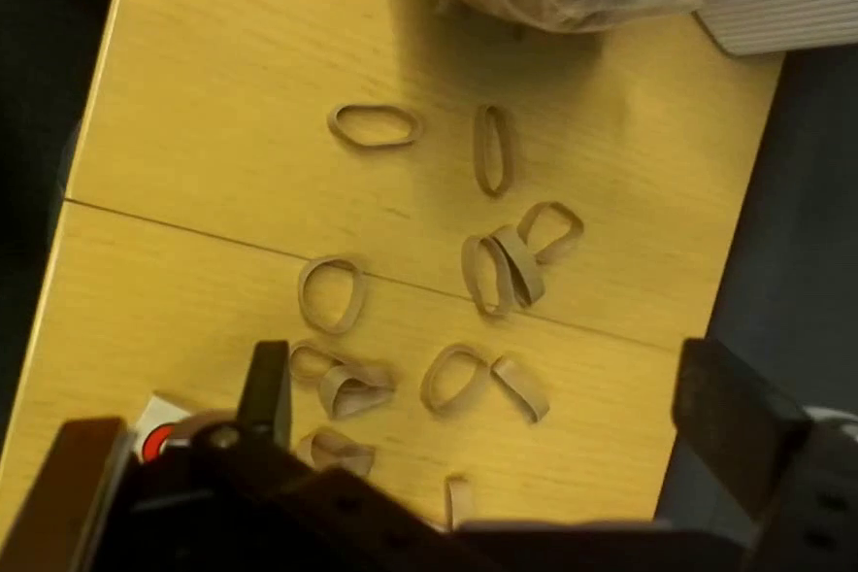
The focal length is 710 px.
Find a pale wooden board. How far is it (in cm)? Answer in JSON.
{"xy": [277, 30], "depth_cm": 37.7}
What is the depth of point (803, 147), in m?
0.535
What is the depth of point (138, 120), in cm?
35.7
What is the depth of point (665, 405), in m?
0.530
